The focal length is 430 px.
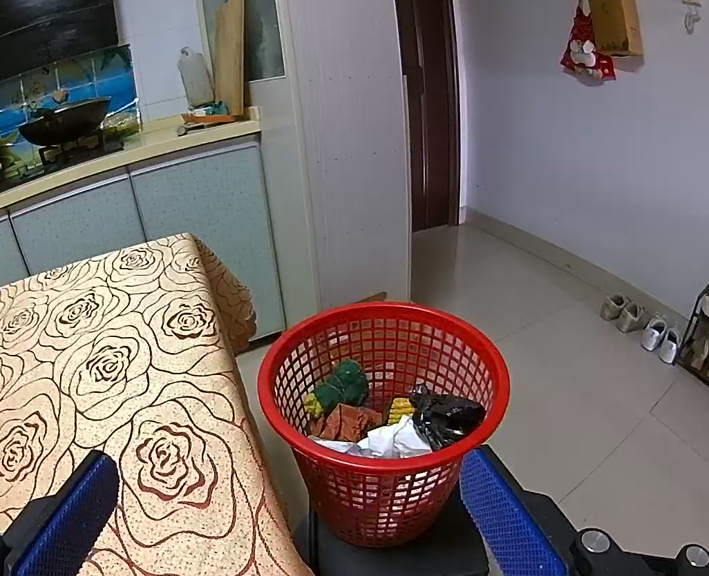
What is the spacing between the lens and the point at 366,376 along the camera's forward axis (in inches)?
17.47

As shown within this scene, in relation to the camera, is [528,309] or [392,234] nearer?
[392,234]

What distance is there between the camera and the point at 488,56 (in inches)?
76.49

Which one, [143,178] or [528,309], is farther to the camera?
[528,309]

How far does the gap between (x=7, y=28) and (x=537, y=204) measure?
2441 mm

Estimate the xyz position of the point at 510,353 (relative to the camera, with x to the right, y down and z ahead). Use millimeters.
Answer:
(552, 214, 1415)

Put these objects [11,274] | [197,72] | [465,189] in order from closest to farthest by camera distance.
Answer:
[11,274] → [197,72] → [465,189]

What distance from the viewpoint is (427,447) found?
12.52 inches

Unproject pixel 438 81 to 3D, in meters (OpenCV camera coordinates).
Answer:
(0.482, -1.118, 2.083)

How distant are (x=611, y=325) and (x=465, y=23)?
168.9 centimetres

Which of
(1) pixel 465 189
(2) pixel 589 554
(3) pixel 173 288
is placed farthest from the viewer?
(1) pixel 465 189

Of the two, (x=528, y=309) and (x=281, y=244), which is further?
(x=528, y=309)

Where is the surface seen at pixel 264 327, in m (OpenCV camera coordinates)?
(-0.309, 0.135, 1.437)

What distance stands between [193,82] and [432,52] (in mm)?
1267

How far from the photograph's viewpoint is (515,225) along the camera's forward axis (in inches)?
87.33

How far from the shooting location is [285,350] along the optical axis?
37.3 cm

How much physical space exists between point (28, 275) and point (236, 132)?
717mm

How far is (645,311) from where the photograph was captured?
4.885 feet

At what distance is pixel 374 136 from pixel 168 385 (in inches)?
35.04

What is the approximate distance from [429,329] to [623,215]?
1691 mm

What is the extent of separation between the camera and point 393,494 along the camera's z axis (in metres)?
0.29

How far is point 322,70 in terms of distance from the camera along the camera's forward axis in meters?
0.91

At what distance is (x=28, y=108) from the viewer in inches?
44.85
